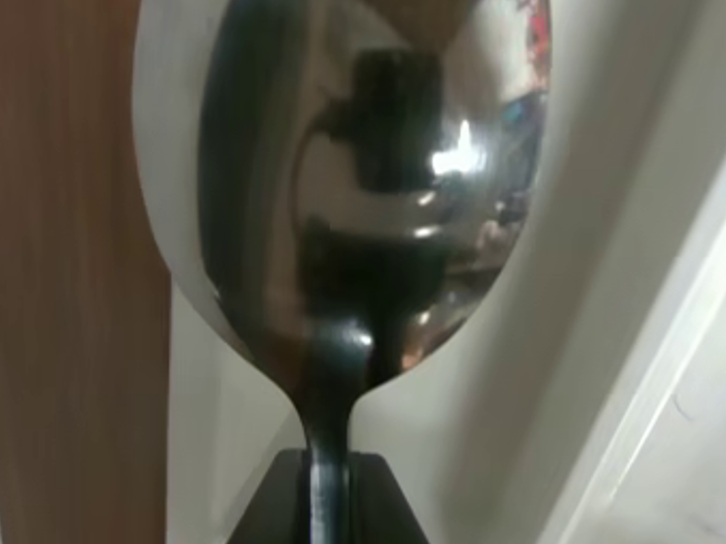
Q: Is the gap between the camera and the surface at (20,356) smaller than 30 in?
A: Yes
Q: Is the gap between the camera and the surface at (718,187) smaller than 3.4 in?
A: No
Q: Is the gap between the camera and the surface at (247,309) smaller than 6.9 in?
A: Yes
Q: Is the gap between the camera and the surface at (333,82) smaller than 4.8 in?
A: Yes
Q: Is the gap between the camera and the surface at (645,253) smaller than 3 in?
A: No
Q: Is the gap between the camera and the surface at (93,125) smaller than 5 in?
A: No
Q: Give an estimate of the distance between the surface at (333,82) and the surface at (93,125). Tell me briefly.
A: Close to 8.1 in.
